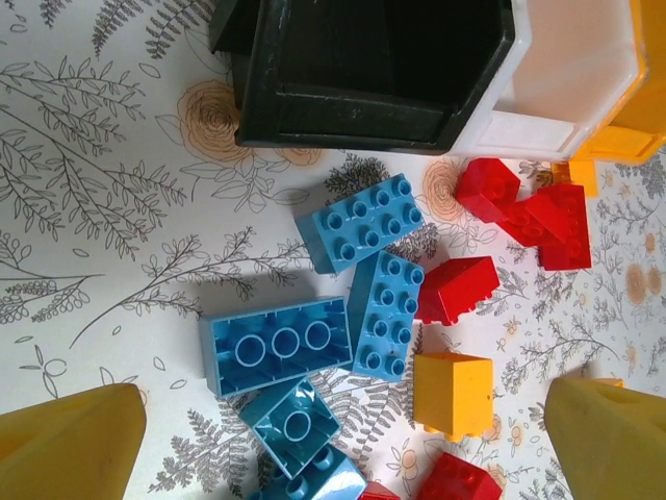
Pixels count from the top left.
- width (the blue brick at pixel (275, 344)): 31 mm
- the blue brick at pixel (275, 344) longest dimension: 65 mm
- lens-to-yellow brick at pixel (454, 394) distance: 213 mm
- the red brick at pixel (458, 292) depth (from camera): 221 mm
